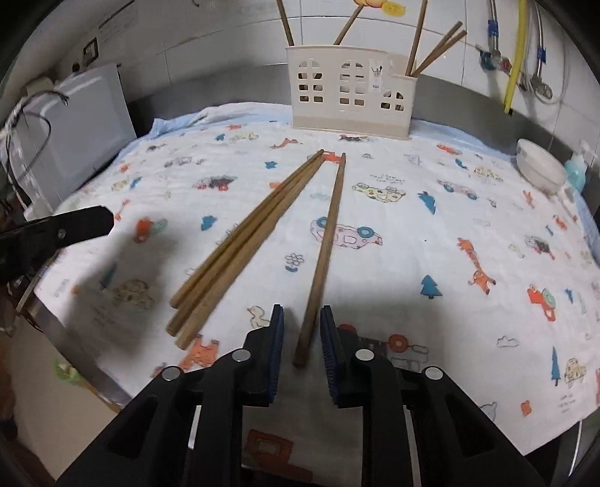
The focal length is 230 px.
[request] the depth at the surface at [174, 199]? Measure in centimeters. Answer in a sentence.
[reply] The surface at [174, 199] appears at a camera distance of 22.2 cm.
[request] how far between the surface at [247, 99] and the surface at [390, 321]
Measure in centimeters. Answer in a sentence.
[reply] The surface at [247, 99] and the surface at [390, 321] sit about 48.0 cm from each other.
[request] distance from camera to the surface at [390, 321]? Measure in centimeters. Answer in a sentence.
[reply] The estimated depth of the surface at [390, 321] from the camera is 12.4 cm.
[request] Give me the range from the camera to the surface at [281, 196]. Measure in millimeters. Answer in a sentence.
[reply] The surface at [281, 196] appears at a camera distance of 207 mm.
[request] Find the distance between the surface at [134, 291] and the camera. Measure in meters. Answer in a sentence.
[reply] The surface at [134, 291] has a depth from the camera of 0.145 m.
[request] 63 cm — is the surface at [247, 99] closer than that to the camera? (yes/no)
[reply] yes
